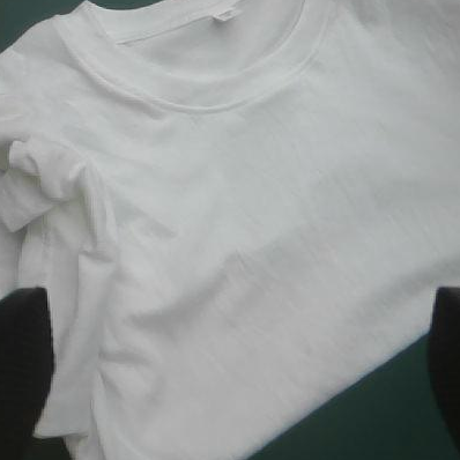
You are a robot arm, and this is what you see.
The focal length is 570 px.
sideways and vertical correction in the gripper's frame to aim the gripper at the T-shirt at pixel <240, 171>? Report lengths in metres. 0.001 metres right; 0.052 metres down
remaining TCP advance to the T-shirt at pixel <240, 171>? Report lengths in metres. 0.237 metres
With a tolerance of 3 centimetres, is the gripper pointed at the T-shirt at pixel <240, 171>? nope
